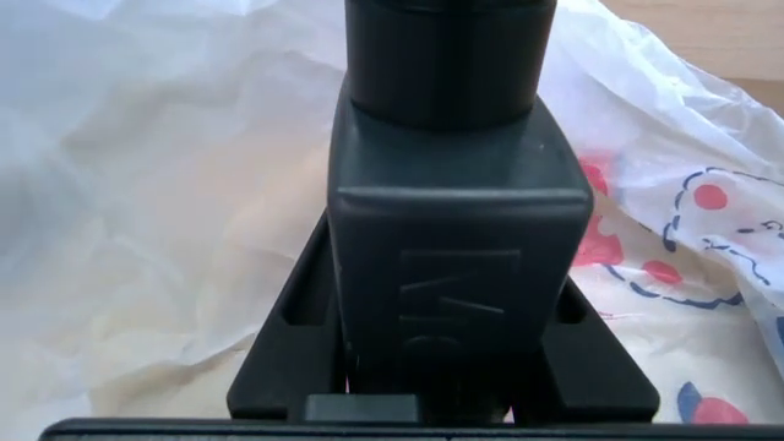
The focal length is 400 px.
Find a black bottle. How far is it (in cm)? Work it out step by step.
Pixel: (461, 197)
Opposite edges: (328, 183), (587, 183)
Apparent size = 587 - 328 = 259 px
Physical size ≈ 3.5 cm
Depth = focal length · physical size / apparent size = 400 · 3.5 / 259 = 5.4 cm
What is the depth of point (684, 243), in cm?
16.3
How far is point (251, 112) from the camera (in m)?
0.152
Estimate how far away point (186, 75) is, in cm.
12.2
